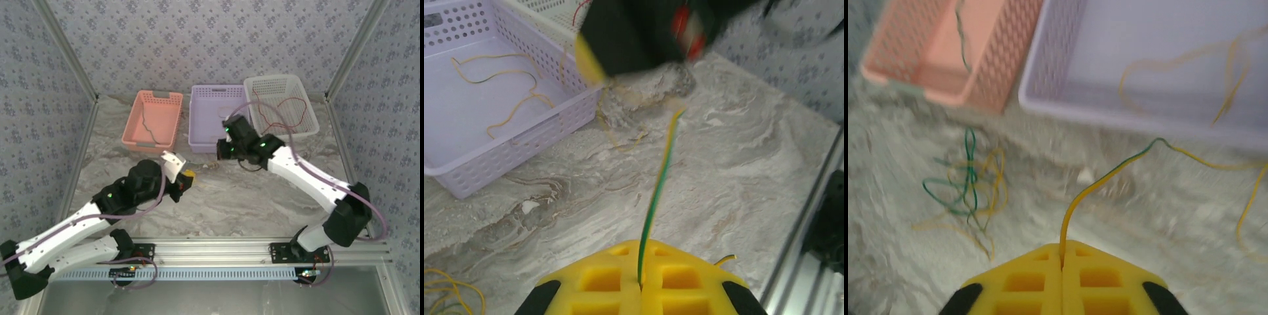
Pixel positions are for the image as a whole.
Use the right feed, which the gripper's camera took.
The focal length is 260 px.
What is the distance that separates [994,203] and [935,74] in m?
0.248

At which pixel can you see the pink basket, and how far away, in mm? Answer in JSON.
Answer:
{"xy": [1005, 59], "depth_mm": 332}

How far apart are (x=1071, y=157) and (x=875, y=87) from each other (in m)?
0.423

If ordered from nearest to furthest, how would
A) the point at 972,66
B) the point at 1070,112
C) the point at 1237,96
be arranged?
the point at 1070,112, the point at 1237,96, the point at 972,66

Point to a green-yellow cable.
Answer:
(1110,174)

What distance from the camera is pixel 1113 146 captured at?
301mm

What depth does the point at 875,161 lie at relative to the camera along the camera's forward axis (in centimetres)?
44.4

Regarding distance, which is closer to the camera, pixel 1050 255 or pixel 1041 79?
pixel 1050 255

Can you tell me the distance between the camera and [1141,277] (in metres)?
0.066

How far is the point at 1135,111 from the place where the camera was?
0.297 metres

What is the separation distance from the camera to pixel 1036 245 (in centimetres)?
31.1

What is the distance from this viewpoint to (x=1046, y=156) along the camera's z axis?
0.329 metres

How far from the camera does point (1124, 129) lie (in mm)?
299

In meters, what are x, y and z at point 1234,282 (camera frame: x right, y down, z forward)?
(0.163, 0.116, 0.236)

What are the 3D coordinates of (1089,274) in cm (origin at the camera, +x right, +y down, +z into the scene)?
(0.9, 3.3, 7.2)

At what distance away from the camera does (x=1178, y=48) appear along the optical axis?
292 mm

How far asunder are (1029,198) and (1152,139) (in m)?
0.165

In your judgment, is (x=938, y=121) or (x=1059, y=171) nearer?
(x=1059, y=171)

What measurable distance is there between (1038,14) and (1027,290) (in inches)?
15.03
